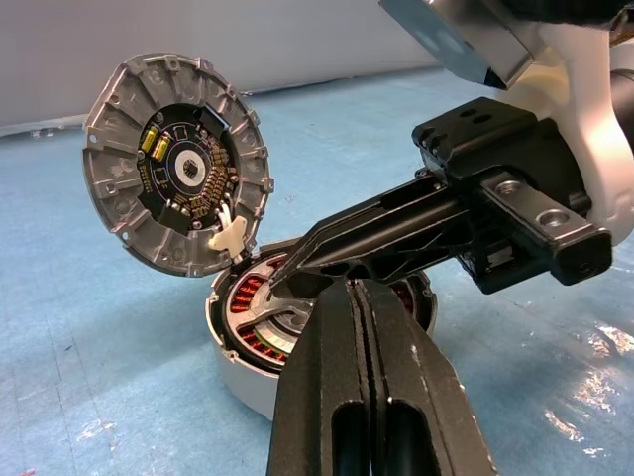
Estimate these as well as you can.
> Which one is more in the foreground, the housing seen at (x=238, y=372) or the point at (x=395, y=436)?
the point at (x=395, y=436)
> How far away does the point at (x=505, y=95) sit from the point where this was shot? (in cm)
13.5 centimetres
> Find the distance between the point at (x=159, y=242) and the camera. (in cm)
14.4 centimetres
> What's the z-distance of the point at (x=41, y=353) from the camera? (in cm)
17.2 centimetres
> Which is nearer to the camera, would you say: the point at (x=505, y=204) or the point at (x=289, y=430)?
the point at (x=289, y=430)
